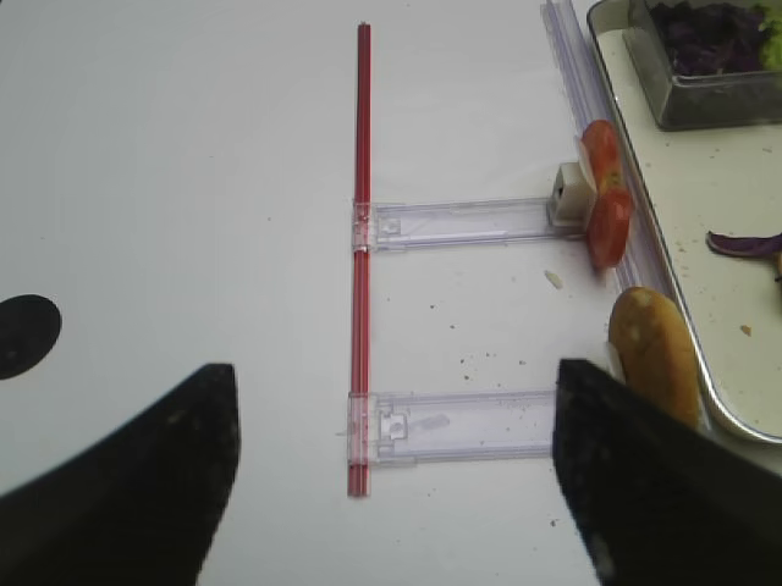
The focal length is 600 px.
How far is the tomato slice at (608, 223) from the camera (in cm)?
35.6
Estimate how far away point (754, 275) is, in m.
0.37
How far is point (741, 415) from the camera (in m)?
0.32
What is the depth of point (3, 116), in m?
0.50
